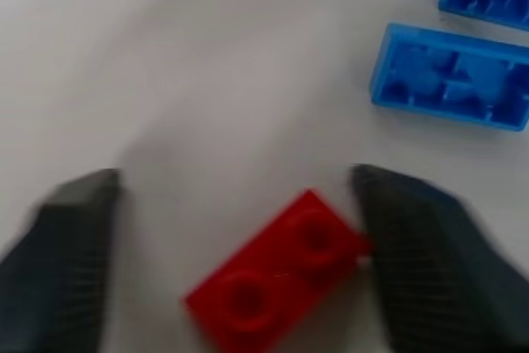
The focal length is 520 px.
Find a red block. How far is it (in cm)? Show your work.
Location: (275, 279)
Endpoints: (210, 340), (343, 219)
Size in pixels = √((343 − 210)² + (340 − 219)²) = 180 px
Physical size ≈ 3.2 cm
Depth = focal length × physical size ÷ size in pixels = 520 × 3.2 ÷ 180 = 9.2 cm
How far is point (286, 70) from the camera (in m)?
0.121
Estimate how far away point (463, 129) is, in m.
0.113
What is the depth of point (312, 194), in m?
0.098
